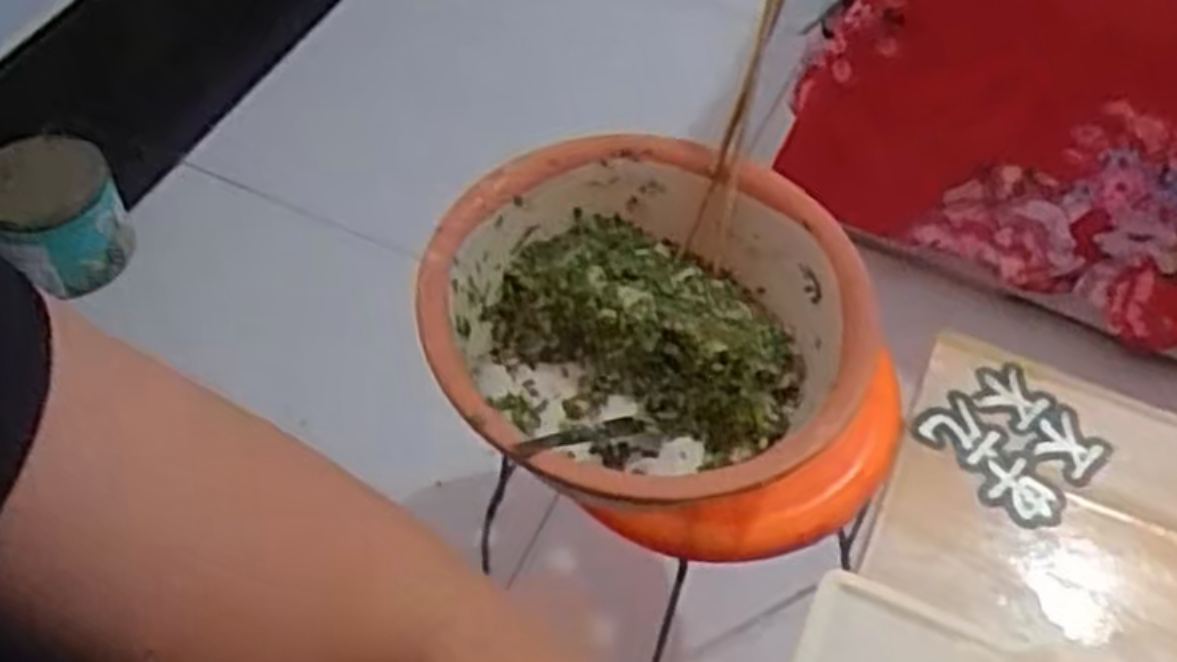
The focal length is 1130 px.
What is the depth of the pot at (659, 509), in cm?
78.9
